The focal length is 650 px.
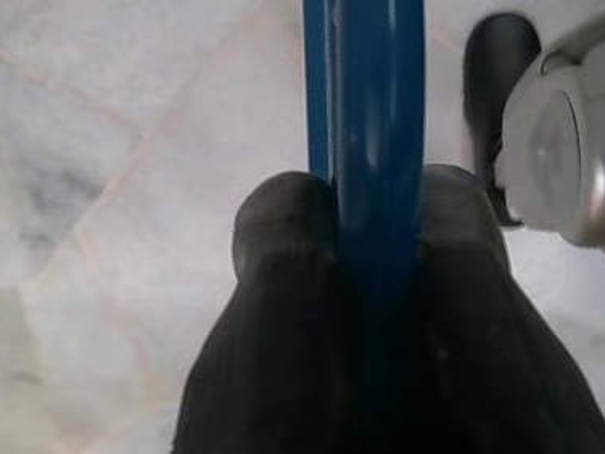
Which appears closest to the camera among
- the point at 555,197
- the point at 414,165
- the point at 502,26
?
the point at 414,165

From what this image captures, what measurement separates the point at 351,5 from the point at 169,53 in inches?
22.36

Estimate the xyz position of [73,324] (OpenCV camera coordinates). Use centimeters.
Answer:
(-24.4, 10.3, 69.2)

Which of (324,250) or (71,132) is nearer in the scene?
(324,250)

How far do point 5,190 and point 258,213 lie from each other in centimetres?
64.4

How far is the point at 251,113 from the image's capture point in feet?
1.994

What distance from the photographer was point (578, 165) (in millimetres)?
272

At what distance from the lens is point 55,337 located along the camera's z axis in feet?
2.292

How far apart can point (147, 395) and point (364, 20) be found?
0.700m

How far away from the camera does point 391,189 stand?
2.64 inches

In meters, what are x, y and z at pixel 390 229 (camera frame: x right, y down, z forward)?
(0.009, 0.000, 0.068)

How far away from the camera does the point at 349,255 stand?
70 millimetres

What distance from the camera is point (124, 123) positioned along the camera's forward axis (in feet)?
2.036

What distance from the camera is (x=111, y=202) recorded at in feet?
2.123

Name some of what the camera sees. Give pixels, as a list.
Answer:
- blue hanger (361, 36)

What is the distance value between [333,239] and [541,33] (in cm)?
56.7

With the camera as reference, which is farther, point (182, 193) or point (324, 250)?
point (182, 193)

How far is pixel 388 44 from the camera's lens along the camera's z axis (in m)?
0.064
